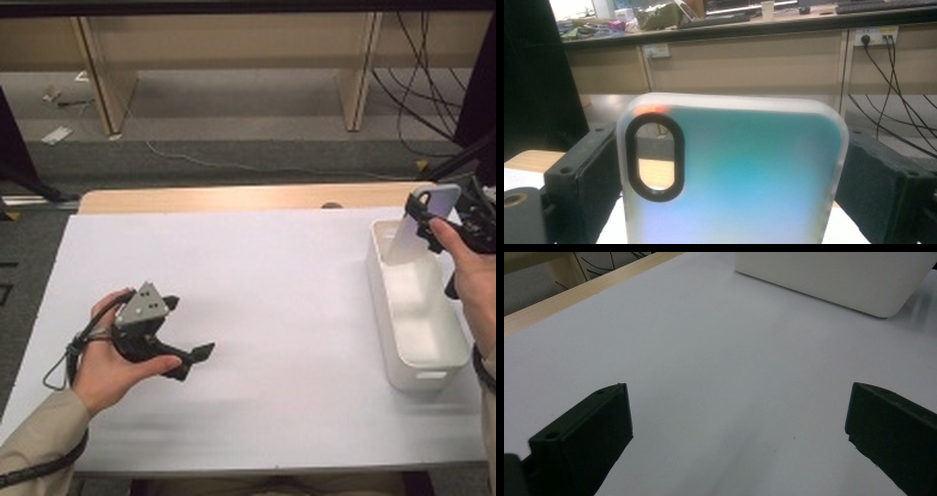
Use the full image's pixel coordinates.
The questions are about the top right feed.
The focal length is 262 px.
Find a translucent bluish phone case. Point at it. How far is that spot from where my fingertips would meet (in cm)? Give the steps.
Where the fingertips would meet: at (720, 133), depth ≈ 11.2 cm
Translucent bluish phone case: at (733, 184), depth ≈ 8.1 cm
Forward = object depth - fingertip depth = 8.1 - 11.2 = -3.1 cm
Right of the fingertips ≈ 0.2 cm
Down from the fingertips ≈ 1.4 cm
Straight-line distance = √(forward² + right² + down²) = √((-3.1)² + 0.2² + 1.4²) = 3.4 cm
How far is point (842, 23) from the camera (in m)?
1.23
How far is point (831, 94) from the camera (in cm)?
147.5
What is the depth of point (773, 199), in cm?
8.2
